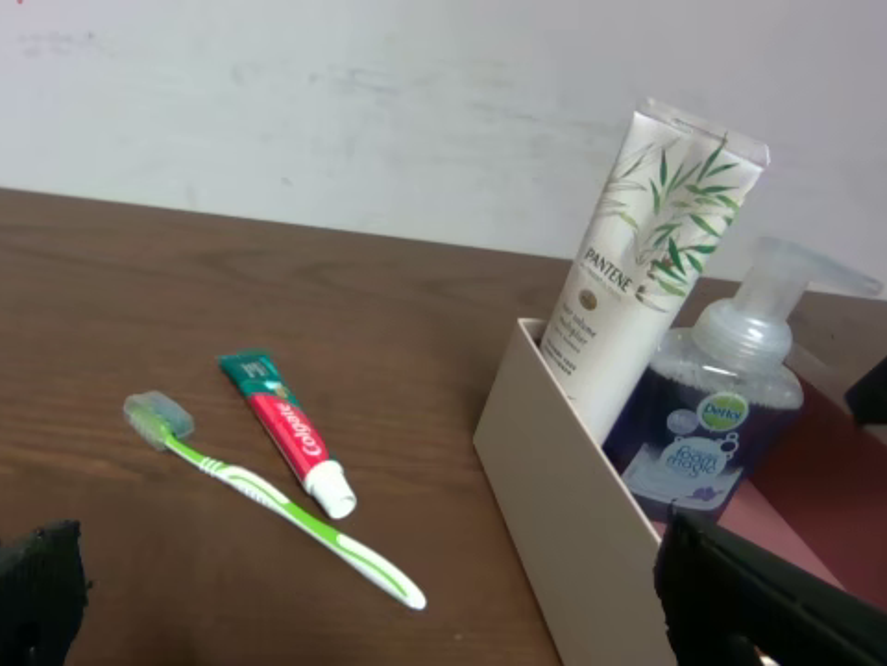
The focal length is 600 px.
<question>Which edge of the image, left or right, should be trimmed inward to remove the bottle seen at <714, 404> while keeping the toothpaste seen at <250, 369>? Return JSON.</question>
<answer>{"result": "right"}</answer>
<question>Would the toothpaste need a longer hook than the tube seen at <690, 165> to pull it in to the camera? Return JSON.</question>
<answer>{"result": "yes"}</answer>
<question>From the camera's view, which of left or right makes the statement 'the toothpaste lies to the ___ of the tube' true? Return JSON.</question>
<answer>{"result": "left"}</answer>
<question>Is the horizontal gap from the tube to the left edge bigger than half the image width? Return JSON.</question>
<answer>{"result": "yes"}</answer>
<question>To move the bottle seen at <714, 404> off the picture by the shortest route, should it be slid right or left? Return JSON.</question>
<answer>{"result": "right"}</answer>
